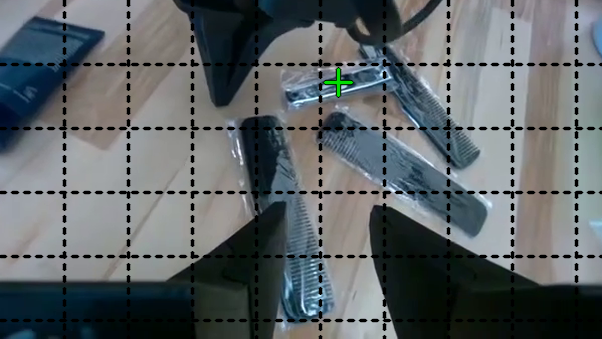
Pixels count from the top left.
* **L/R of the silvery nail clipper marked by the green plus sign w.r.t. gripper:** Right
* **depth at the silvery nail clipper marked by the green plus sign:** 24.5 cm
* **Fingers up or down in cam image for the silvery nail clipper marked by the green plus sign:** Up
